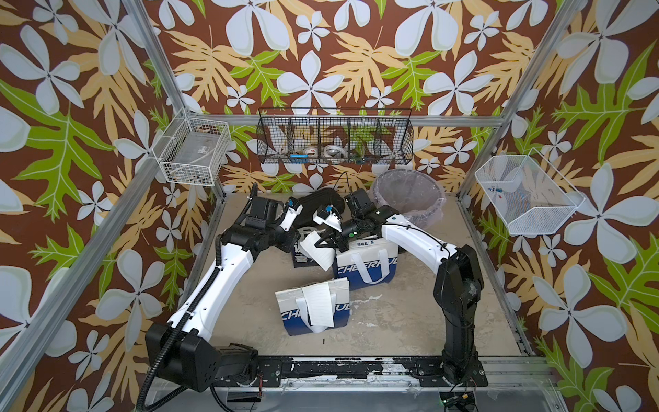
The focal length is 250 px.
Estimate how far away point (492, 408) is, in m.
0.709
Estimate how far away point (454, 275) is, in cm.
50.5
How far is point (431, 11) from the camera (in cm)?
71.4
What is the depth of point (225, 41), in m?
0.766
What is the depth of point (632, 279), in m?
0.545
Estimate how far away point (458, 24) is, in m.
0.735
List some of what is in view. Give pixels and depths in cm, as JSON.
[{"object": "blue item in black basket", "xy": [295, 158], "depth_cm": 91.5}, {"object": "black wire basket", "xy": [308, 136], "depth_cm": 99.5}, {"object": "tape roll in basket", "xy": [335, 153], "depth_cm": 99.4}, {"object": "front white receipt", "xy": [318, 297], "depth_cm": 67.8}, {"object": "black base rail", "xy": [368, 370], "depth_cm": 76.5}]
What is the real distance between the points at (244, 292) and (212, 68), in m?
0.772
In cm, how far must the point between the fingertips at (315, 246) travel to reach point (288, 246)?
12.6
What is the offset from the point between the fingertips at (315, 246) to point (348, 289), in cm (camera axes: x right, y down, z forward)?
9.7, 10.4, -12.1
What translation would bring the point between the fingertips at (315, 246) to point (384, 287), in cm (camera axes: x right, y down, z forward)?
24.7, 16.4, 11.8
